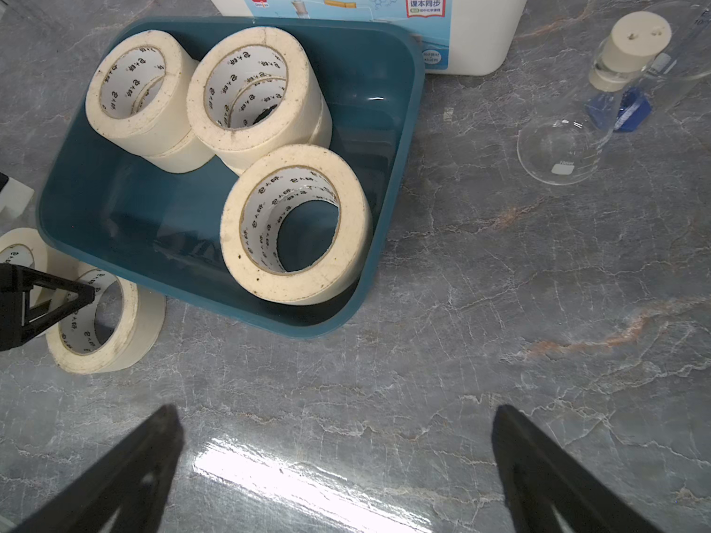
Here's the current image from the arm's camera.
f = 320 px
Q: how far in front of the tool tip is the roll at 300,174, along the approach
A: around 18.9 centimeters
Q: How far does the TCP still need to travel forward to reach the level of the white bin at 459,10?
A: around 22.1 centimeters
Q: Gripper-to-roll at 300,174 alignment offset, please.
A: left: 2.8 centimeters, then up: 2.1 centimeters
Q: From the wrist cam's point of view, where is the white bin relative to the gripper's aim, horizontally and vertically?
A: right: 9.2 centimeters, then up: 12.7 centimeters
